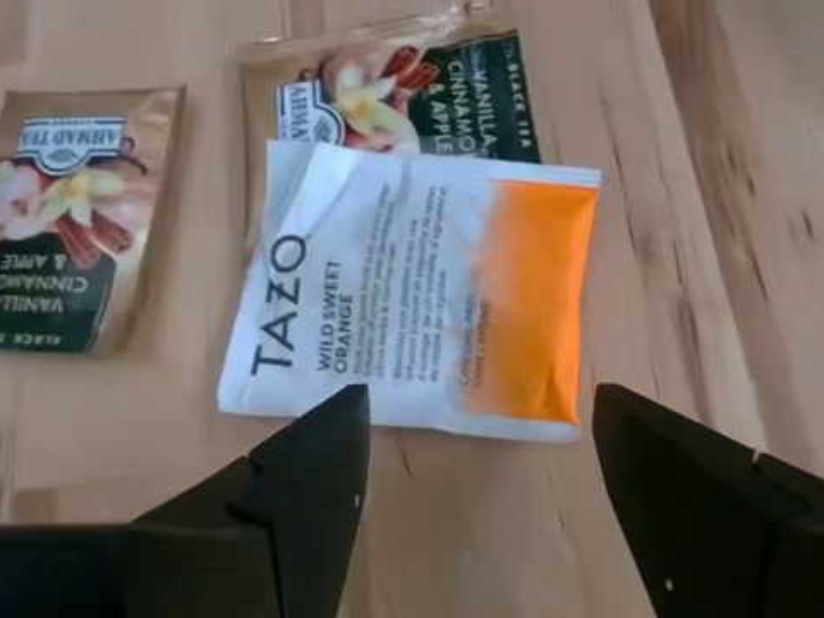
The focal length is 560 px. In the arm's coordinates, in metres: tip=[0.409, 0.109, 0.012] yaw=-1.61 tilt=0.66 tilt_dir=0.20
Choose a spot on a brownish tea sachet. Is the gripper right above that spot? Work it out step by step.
Brownish tea sachet: at (38, 275)
Spot straight below the gripper: (498, 410)
Gap right in the image ~ -0.117 m
Gap up in the image ~ 0.034 m
Image right, in the arm's axes = (cos(yaw), sin(yaw)) = (cos(-1.61), sin(-1.61)) = (-0.039, -0.999)
Image up, in the arm's axes = (-sin(yaw), cos(yaw)) = (0.999, -0.039)
Move = gap right * image right + gap up * image up = -0.117 * (-0.039, -0.999) + 0.034 * (0.999, -0.039) = (0.039, 0.116) m
Target = tip + move = (0.409, 0.109) + (0.039, 0.116) = (0.448, 0.225) m
Length of the move = sqrt(0.039**2 + 0.116**2) = 0.122 m
Lined up (within 0.02 m)? 0.122 >= 0.02, so no
